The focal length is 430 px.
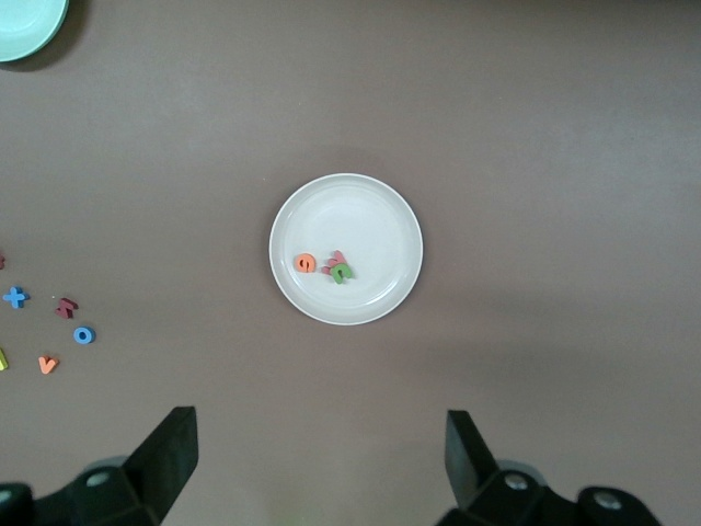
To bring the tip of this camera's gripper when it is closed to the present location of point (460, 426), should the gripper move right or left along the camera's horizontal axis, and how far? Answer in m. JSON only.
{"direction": "right", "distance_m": 0.044}

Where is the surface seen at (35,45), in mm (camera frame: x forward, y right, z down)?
(511, -386, -266)

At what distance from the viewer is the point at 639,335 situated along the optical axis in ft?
1.939

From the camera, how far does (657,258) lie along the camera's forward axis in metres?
0.571

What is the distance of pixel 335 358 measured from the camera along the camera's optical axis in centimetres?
60.2

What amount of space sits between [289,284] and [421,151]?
9.62 inches

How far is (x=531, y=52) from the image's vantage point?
0.523 m

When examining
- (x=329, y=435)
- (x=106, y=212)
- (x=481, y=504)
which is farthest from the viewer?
(x=329, y=435)

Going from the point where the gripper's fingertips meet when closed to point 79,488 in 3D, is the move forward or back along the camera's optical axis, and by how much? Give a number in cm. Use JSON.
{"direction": "back", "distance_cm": 6.2}

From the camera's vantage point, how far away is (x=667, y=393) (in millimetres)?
606

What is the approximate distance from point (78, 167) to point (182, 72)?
0.187 meters

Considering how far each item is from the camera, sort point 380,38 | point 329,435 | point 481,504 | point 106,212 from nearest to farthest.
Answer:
point 481,504
point 380,38
point 106,212
point 329,435

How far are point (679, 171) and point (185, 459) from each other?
660 millimetres

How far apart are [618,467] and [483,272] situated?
0.369m

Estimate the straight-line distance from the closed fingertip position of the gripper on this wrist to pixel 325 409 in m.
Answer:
0.478

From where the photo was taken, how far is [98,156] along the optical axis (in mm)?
551

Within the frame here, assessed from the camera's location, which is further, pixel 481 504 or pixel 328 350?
pixel 328 350

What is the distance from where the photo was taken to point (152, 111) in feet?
1.772

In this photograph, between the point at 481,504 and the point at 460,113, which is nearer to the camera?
the point at 481,504

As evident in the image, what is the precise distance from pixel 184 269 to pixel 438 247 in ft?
1.140

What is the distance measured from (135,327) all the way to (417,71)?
515 mm

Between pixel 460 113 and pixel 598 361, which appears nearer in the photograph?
pixel 460 113

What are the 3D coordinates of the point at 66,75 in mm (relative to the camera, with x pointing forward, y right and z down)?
(533, -364, -241)

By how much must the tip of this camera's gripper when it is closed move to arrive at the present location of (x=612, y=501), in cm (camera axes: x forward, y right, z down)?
(-7.0, 6.9, -0.7)

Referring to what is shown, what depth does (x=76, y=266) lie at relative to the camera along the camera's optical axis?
1.902ft

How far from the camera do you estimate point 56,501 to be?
104mm

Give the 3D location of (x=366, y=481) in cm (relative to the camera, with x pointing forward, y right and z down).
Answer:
(63.9, 2.0, 32.9)
